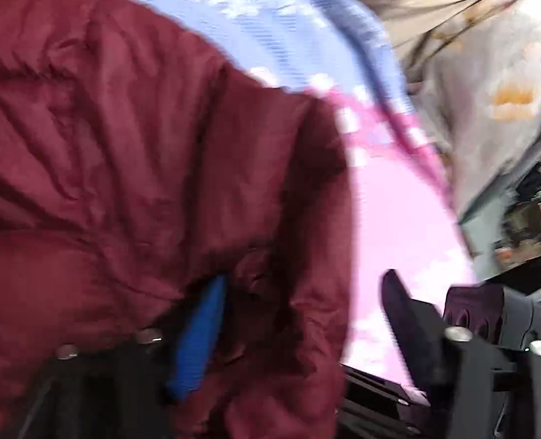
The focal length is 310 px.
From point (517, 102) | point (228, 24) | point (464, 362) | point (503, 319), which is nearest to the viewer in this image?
point (464, 362)

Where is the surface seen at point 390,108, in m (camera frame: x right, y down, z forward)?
(0.203, -0.190, 0.467)

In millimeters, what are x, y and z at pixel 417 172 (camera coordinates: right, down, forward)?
(257, -81, 486)

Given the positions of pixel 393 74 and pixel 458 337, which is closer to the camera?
pixel 458 337

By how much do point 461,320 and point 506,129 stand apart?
49.0cm

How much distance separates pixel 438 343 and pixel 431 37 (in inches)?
24.27

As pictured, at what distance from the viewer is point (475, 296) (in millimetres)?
125

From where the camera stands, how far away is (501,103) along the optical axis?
0.405 meters

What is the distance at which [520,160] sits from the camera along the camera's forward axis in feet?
1.782

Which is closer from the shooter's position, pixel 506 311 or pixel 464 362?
pixel 464 362

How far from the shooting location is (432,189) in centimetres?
50.5

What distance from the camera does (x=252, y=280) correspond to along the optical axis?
12.4cm

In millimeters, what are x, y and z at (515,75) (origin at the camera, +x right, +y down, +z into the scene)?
(449, -262, 378)

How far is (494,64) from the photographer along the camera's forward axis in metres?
0.391

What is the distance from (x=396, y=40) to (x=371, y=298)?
0.474 meters

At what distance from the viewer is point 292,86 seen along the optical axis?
0.350 metres

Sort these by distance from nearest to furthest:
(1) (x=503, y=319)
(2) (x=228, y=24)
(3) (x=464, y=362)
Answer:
1. (3) (x=464, y=362)
2. (1) (x=503, y=319)
3. (2) (x=228, y=24)

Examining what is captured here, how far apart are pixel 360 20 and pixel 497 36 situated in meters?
0.286

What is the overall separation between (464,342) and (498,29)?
62.6 cm

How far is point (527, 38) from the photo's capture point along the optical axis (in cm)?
34.6

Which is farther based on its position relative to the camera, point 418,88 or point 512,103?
point 418,88

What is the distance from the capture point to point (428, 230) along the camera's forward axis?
44.1 cm

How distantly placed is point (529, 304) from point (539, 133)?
67.7 cm
